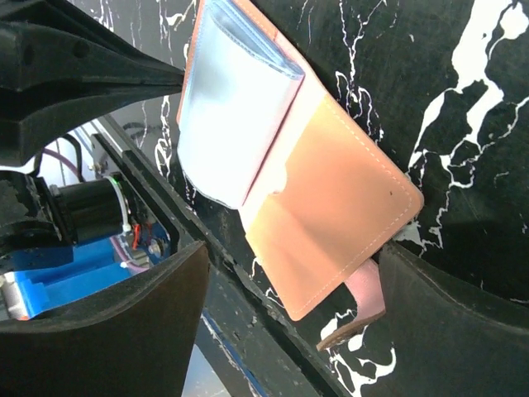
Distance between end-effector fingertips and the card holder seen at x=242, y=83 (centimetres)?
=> around 7.7 cm
